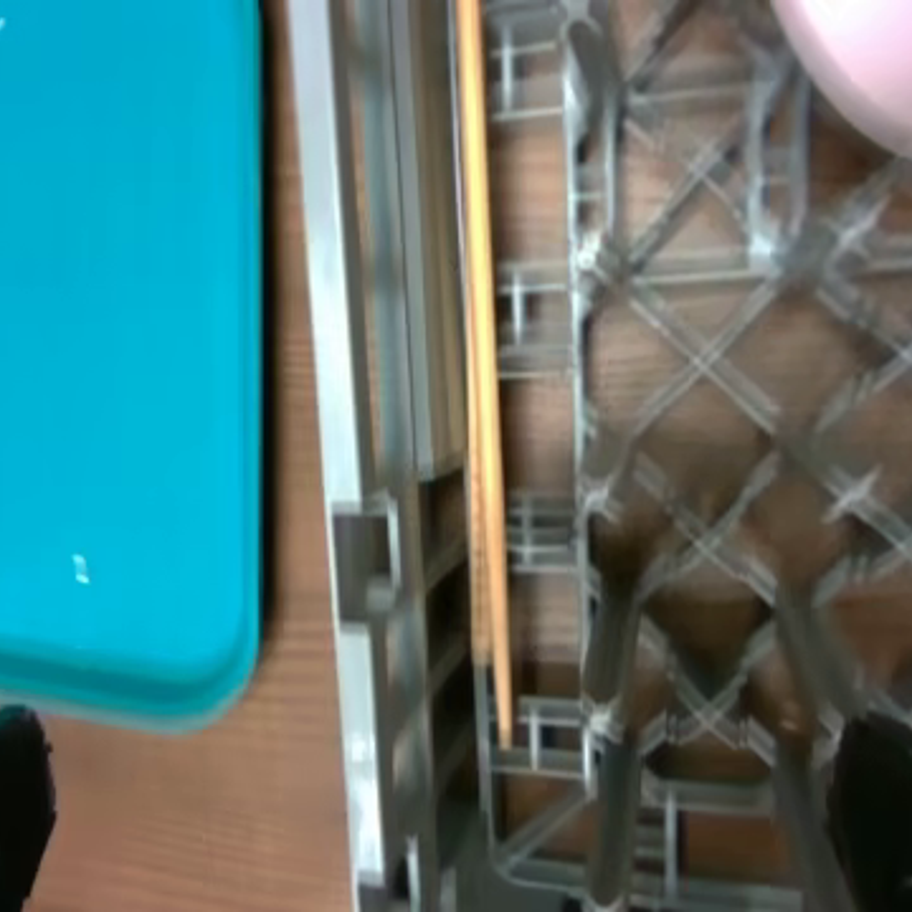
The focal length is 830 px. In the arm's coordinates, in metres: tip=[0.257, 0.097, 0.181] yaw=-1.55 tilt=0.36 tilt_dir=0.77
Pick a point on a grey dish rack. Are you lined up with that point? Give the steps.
Grey dish rack: at (877, 366)
Spot straight below the gripper: (580, 468)
Offset right in the picture ≈ 0.087 m
Offset up in the picture ≈ 0.035 m
Picture right, in the arm's axes = (cos(yaw), sin(yaw)) = (cos(-1.55), sin(-1.55)) = (0.021, -1.000)
Picture up, in the arm's axes = (-sin(yaw), cos(yaw)) = (1.000, 0.021)
Move = offset right · picture right + offset up · picture up = 0.087 · (0.021, -1.000) + 0.035 · (1.000, 0.021) = (0.037, -0.086) m
New position = tip + move = (0.257, 0.097) + (0.037, -0.086) = (0.294, 0.011) m
Distance to move = √(0.037² + (-0.086)²) = 0.094 m
Lined up (within 0.02 m)? 0.094 ≥ 0.02, so no
